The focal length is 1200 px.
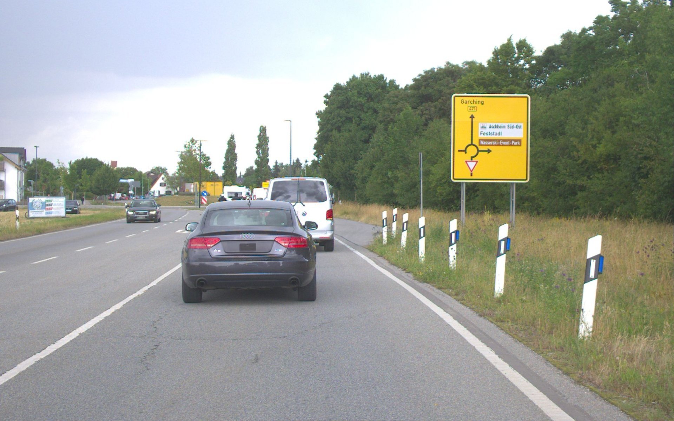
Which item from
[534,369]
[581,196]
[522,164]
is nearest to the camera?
[534,369]

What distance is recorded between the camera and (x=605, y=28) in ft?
260

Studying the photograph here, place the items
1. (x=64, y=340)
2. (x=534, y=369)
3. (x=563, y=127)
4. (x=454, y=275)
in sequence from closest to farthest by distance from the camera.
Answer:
(x=534, y=369) → (x=64, y=340) → (x=454, y=275) → (x=563, y=127)

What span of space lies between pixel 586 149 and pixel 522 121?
1079 cm

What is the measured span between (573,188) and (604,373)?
41.7 metres

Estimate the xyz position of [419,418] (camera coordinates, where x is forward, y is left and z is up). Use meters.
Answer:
(8.06, -0.57, -1.41)

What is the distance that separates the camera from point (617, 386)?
29.6 ft

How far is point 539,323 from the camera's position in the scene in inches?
529

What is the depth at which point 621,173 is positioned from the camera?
157ft

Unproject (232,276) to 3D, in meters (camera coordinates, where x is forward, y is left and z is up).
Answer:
(15.35, 1.30, -0.89)

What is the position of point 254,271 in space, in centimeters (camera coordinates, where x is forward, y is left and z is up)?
(1534, 102, -82)

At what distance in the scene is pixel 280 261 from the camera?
1547 centimetres

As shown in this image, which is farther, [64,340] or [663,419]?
[64,340]

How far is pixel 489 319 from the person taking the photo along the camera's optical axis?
1422 centimetres

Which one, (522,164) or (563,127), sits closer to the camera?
(522,164)

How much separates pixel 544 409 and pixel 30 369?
14.8 feet

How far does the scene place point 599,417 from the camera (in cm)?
819

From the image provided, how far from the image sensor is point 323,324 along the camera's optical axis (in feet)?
45.3

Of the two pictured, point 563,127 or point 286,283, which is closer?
point 286,283

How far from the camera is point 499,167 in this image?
40388 mm

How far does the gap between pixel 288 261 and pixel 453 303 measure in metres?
2.38

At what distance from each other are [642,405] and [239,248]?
7.77 metres

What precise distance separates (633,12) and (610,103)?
82.7 ft
